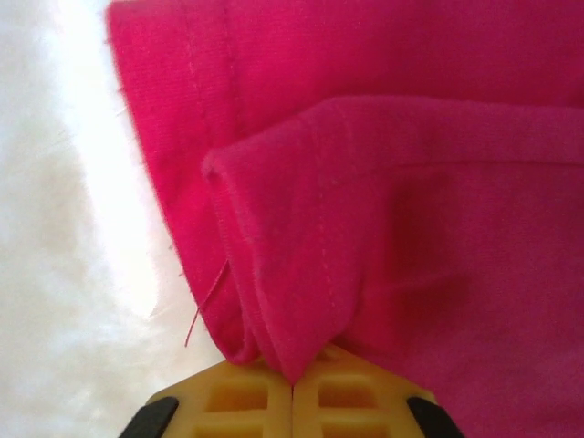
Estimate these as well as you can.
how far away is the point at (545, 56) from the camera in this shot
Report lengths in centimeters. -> ~7.9cm
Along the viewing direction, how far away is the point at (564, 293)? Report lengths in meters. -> ~0.093m
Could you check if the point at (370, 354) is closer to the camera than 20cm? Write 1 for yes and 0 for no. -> 1
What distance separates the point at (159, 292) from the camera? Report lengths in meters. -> ~0.087m
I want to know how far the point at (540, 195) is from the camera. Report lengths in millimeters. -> ~86mm
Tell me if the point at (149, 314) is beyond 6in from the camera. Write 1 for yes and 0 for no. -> 0
